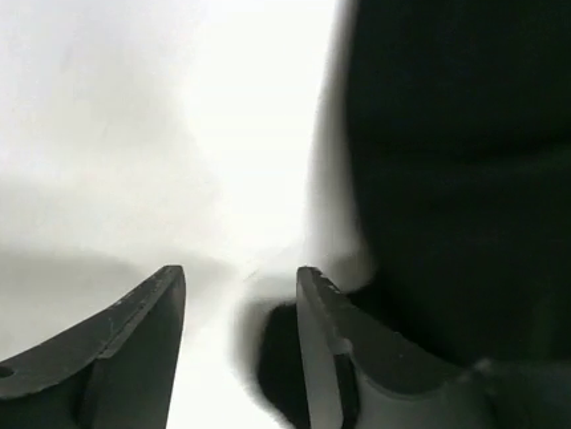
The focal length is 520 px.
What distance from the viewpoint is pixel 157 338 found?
0.373ft

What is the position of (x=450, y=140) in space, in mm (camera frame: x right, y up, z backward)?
(60, 27, -194)

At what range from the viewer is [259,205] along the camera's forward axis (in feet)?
0.617

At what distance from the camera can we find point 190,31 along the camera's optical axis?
0.576ft

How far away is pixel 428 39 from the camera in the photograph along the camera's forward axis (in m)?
0.190

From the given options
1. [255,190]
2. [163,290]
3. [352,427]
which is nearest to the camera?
[352,427]

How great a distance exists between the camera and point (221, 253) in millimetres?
186

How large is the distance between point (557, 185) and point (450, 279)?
0.056 meters

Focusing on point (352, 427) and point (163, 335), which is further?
point (163, 335)

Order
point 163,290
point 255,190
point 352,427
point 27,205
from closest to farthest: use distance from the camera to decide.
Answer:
point 352,427 < point 163,290 < point 27,205 < point 255,190

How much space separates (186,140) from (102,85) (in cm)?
3.3

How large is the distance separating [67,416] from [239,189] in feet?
0.425

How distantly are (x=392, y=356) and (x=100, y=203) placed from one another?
0.124 metres

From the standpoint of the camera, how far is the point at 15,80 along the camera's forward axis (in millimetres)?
162

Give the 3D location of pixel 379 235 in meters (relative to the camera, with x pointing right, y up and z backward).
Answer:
(0.034, -0.008, -0.194)

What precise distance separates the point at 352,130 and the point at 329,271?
2.09 inches

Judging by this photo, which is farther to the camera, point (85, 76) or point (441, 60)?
point (441, 60)

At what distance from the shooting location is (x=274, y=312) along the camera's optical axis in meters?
0.194

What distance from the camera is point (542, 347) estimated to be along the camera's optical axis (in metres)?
0.212

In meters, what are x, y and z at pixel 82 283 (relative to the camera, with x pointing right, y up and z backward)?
(-0.070, -0.024, -0.174)

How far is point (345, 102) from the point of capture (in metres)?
0.189

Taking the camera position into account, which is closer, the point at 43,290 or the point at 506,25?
the point at 43,290

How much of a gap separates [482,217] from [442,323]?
43 millimetres
